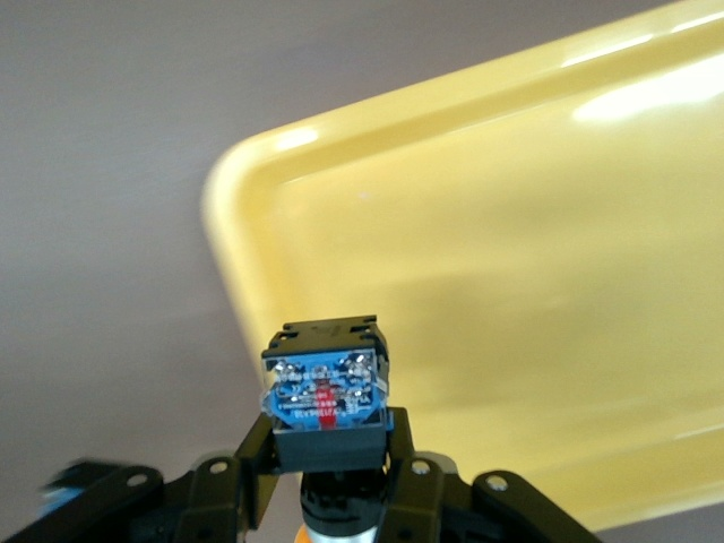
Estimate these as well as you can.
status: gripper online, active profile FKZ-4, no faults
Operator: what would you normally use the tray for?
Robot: holding or carrying things
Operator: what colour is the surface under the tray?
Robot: the surface is grey.
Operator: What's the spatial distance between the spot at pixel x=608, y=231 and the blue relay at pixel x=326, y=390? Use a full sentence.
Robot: The distance from the spot at pixel x=608, y=231 to the blue relay at pixel x=326, y=390 is 0.196 metres.
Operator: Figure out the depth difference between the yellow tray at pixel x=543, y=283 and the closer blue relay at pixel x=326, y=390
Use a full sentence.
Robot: The extra depth of the yellow tray at pixel x=543, y=283 over the blue relay at pixel x=326, y=390 is 0.122 metres.
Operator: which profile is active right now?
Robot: FKZ-4
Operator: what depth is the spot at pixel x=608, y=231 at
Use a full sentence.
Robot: In camera coordinates, the spot at pixel x=608, y=231 has a depth of 0.244 metres.
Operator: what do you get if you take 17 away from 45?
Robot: 45 minus 17 is 28.
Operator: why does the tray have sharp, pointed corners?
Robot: it doesn't, the visible corner is rounded
